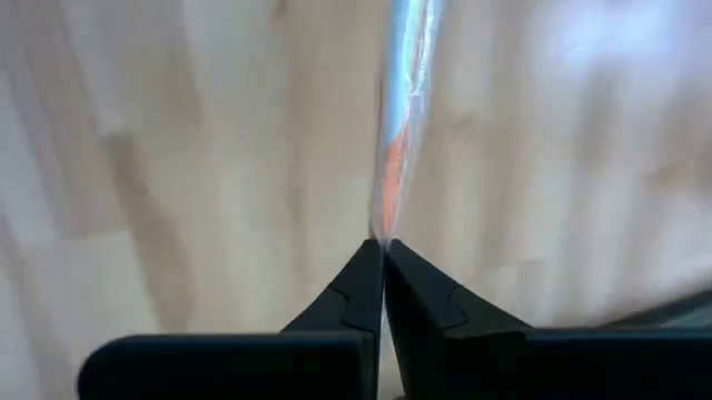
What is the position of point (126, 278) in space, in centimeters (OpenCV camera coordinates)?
(-12.6, 4.5, 19.9)

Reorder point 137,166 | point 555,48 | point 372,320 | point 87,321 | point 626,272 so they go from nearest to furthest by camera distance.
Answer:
point 372,320, point 137,166, point 87,321, point 555,48, point 626,272

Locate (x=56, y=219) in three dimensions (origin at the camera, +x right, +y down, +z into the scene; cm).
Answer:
(-14.7, 1.1, 17.7)

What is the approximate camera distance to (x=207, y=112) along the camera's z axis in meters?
0.182

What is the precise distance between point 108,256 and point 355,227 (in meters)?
0.139

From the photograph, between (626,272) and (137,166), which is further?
(626,272)

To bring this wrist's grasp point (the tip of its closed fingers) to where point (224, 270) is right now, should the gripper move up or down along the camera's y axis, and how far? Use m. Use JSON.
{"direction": "down", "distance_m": 0.026}

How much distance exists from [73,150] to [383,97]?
15.8cm

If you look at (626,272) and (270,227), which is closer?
(270,227)

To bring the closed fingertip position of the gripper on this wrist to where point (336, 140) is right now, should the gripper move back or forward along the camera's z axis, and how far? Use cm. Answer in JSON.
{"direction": "forward", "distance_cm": 10.0}

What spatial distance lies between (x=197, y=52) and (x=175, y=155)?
5.2 centimetres

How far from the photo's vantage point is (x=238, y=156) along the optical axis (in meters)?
0.195

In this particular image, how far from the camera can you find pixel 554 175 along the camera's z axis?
27.4 cm

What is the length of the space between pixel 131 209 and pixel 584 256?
34.9 cm

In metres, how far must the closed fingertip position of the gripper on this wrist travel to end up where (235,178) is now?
0.120

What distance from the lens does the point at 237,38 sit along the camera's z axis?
0.174m

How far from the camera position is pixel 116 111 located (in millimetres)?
169

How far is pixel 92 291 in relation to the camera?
0.196 metres

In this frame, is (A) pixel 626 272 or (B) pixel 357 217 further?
(A) pixel 626 272

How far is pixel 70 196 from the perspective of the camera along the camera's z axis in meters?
0.176

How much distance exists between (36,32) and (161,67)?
0.047 metres

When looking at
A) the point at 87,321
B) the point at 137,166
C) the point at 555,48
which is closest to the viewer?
the point at 137,166

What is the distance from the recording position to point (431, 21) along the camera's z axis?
202mm

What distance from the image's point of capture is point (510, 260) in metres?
0.291

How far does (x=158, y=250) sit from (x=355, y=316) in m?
0.174

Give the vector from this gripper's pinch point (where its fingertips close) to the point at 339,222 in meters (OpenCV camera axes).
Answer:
(-0.019, -0.002, 0.121)

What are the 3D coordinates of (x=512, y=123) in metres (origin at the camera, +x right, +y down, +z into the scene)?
(0.107, -0.049, 0.245)
